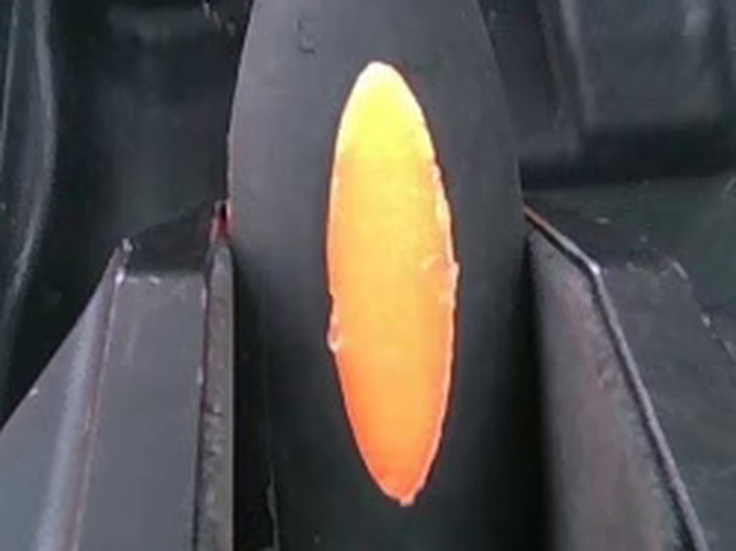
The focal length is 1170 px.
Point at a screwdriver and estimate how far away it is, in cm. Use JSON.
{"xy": [372, 207], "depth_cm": 7.7}
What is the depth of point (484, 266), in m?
0.077
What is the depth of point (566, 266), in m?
0.076
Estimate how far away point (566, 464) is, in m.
0.072
